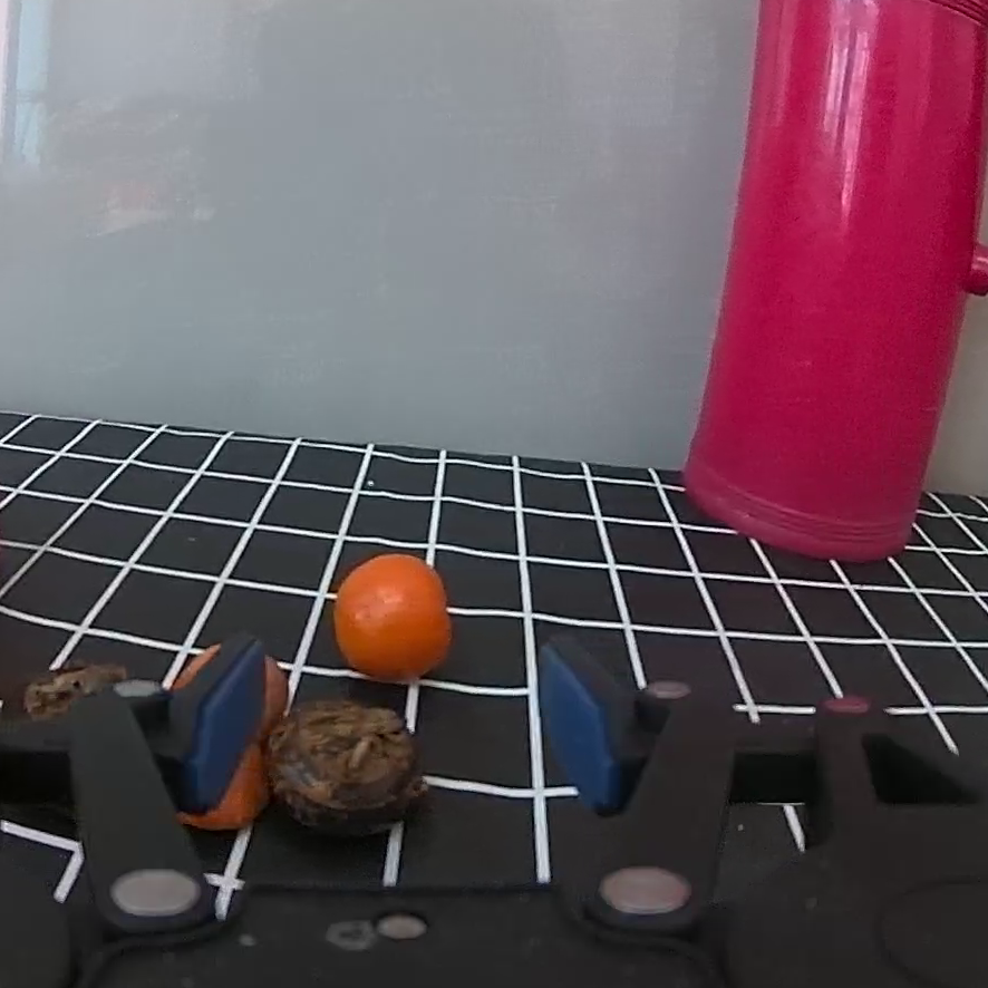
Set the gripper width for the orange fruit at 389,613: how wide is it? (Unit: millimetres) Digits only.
37

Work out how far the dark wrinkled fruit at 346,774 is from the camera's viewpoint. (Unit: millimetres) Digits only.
200

